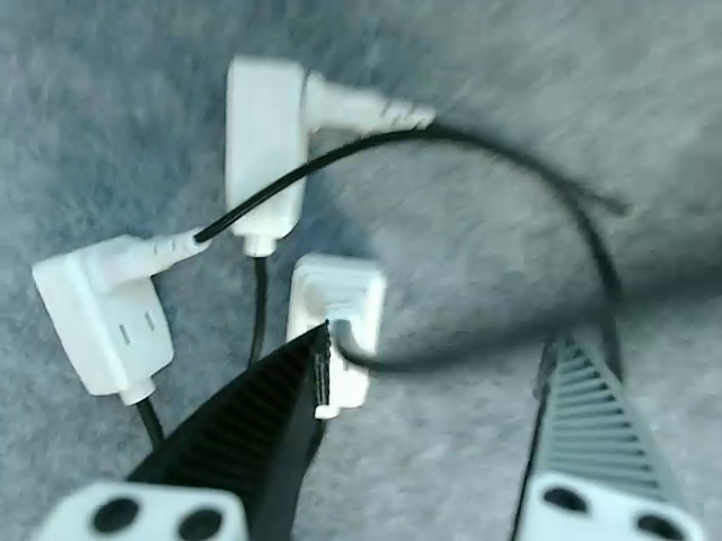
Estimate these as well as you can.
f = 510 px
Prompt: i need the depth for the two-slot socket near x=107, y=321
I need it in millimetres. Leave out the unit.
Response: 179

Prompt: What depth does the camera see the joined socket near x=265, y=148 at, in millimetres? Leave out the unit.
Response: 165

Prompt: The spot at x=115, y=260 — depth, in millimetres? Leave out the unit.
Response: 179

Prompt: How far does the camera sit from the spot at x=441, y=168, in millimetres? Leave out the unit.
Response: 173

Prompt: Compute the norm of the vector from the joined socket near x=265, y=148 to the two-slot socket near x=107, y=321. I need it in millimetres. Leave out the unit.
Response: 82

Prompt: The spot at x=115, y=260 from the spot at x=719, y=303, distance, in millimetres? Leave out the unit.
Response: 209

